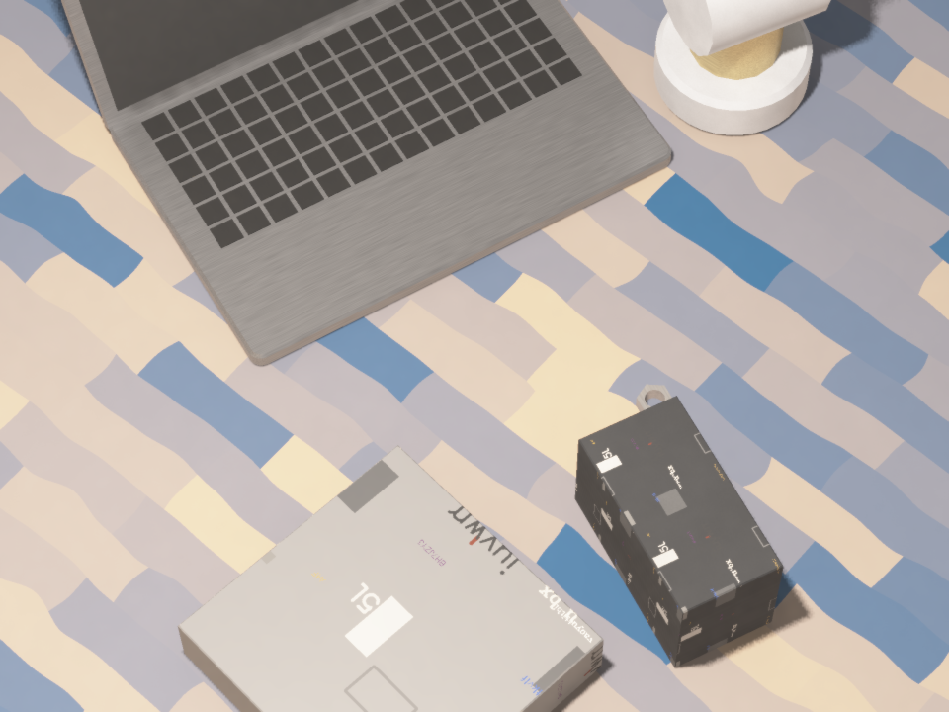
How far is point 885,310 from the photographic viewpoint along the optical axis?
1.641 metres

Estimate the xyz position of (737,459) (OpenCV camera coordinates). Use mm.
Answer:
(158, 62, 1588)

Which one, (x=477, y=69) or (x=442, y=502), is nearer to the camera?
(x=442, y=502)

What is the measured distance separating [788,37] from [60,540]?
22.14 inches

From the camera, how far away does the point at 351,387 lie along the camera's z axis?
1.615 meters

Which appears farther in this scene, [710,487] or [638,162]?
[638,162]

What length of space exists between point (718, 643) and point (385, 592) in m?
0.193

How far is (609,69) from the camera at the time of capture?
5.644 feet

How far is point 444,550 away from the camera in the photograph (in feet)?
4.972

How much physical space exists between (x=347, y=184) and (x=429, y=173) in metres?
0.052

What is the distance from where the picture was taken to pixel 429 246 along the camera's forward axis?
165.2 centimetres

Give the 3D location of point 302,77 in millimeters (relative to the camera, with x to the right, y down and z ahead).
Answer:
(-111, -180, 1717)

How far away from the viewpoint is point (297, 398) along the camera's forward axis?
1.611 metres

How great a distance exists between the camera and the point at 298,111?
1704 millimetres

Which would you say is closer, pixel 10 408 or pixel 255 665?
pixel 255 665

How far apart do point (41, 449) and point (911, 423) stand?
1.721 feet

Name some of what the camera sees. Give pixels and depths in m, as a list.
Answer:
- box (390, 613): 1.495 m

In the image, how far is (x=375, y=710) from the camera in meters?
1.466
